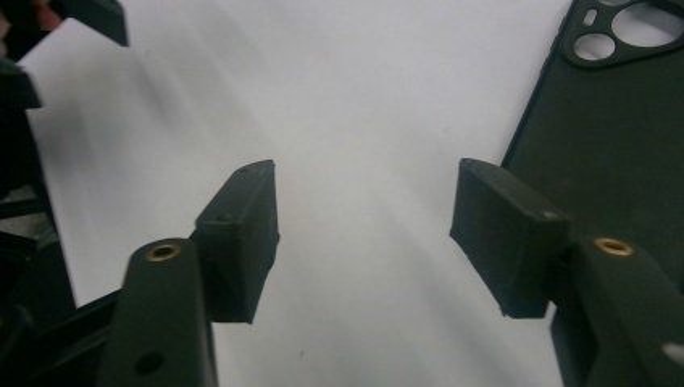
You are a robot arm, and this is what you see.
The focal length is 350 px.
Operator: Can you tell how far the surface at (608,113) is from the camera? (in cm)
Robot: 15.9 cm
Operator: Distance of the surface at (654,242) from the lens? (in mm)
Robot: 136 mm
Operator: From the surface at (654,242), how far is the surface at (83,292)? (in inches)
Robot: 12.3 in
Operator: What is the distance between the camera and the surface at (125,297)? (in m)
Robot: 0.062 m
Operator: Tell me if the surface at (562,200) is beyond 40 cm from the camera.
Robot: Nope
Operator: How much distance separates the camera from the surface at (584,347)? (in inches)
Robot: 2.6 in
